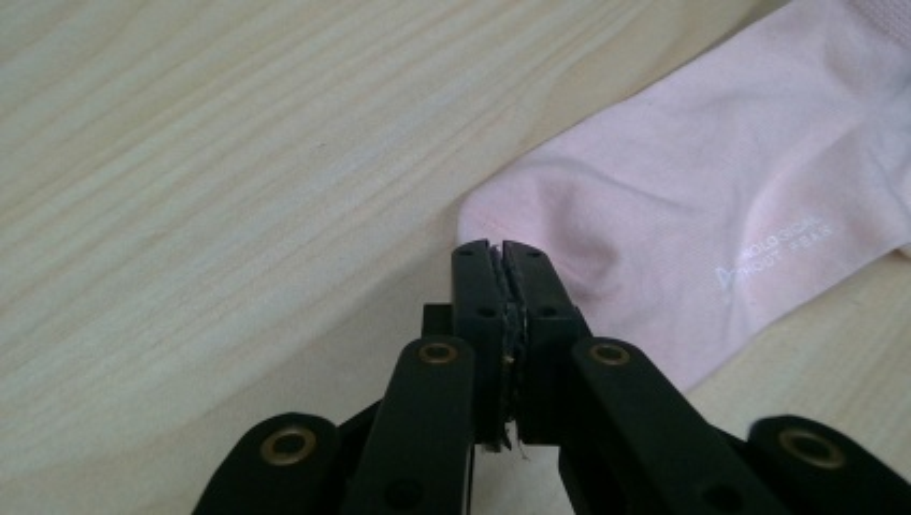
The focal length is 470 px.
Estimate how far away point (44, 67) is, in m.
0.12
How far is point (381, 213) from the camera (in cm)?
12.4
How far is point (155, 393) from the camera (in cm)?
10.5
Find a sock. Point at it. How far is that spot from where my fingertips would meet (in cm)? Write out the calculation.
Where the fingertips would meet: pixel (495, 288), depth: about 11.4 cm
Sock: pixel (716, 198), depth: about 11.9 cm
Forward = object depth - fingertip depth = 11.9 - 11.4 = 0.5 cm
Right of the fingertips: about 5.7 cm
Down from the fingertips: about -2.3 cm
Total distance = sqrt(forward^2 + right^2 + down^2) = sqrt(0.5^2 + 5.7^2 + (-2.3)^2) = 6.2 cm
